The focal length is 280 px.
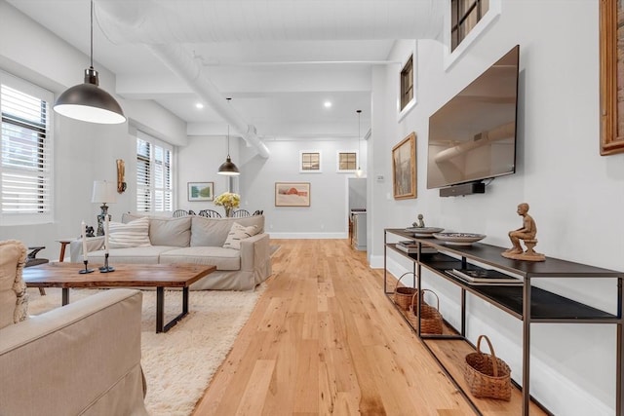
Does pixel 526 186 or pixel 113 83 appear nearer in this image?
pixel 526 186

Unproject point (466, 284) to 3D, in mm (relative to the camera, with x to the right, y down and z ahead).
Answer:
(862, 430, 1548)

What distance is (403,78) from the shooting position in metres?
3.85

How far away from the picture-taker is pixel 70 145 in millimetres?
4289

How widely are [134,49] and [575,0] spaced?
16.7ft

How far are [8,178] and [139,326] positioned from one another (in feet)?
12.9

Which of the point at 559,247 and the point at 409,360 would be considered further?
the point at 409,360

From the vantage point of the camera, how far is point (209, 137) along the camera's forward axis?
28.0 ft

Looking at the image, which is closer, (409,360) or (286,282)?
(409,360)

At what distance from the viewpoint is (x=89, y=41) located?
4051 mm

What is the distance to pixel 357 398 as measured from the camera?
150 centimetres

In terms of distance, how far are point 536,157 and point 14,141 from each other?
549 cm

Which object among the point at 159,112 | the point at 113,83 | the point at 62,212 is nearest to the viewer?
the point at 62,212

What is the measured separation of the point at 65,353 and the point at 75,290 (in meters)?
3.27

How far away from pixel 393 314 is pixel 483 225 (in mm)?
1208

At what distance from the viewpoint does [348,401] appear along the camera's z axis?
148 centimetres

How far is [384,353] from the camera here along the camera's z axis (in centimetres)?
196

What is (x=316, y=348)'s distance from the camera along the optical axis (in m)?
2.03

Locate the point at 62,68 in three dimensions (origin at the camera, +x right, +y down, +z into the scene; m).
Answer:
(-3.58, -2.00, 3.99)

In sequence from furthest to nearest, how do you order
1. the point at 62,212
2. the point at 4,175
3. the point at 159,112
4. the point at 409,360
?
the point at 159,112 → the point at 62,212 → the point at 4,175 → the point at 409,360

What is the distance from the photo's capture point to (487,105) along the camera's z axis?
5.74 feet

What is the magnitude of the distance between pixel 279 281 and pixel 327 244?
13.0ft

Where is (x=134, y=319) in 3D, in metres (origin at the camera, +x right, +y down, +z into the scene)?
(-0.77, 0.48, 1.20)
